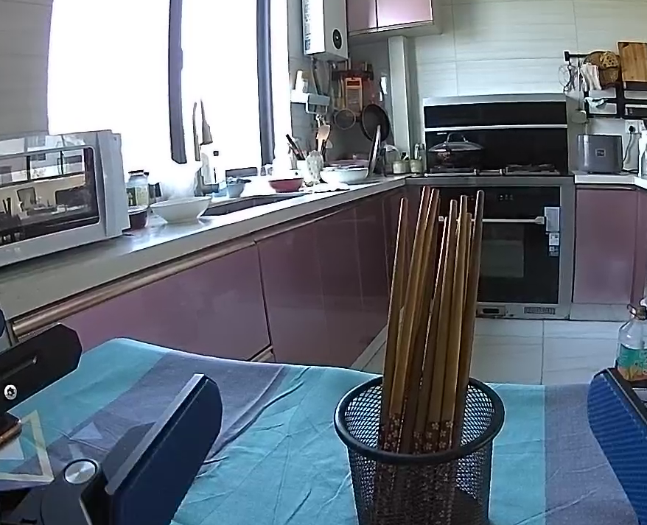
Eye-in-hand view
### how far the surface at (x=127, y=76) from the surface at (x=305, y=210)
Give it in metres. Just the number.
0.91

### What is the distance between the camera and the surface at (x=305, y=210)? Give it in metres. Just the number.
1.46

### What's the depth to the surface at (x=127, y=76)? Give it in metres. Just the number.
1.54

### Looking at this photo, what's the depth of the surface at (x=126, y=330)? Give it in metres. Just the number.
0.82

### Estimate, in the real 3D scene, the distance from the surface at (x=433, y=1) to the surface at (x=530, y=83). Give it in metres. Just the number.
0.79

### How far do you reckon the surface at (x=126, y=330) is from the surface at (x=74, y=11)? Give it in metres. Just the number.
1.19

